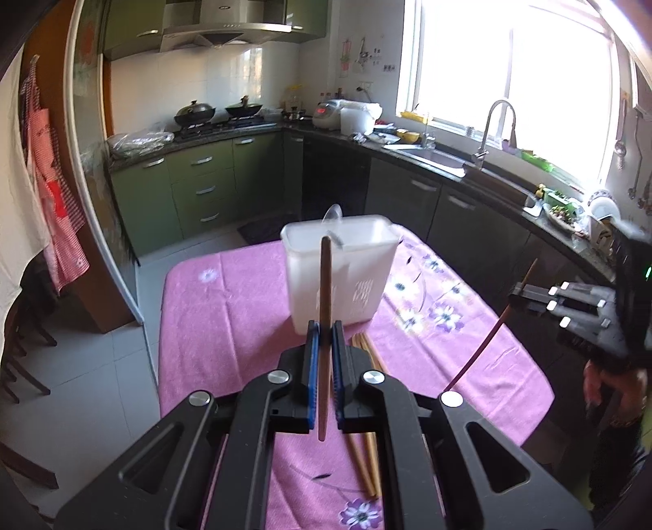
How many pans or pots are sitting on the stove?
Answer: Two
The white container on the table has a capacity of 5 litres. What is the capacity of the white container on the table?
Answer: The white container has a capacity of 5 litres.
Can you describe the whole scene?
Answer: A black gripper holds a brown stick upright over a table in a kitchen, with a white container and more sticks on the table. A second gripper on the right, with a person's hand by it, holds another stick. Behind the table are a stove, a sink and a bright window.
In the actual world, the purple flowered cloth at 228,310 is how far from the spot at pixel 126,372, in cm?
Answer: 109.4 centimetres
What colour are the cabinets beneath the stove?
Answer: The cabinets beneath the stove are green.
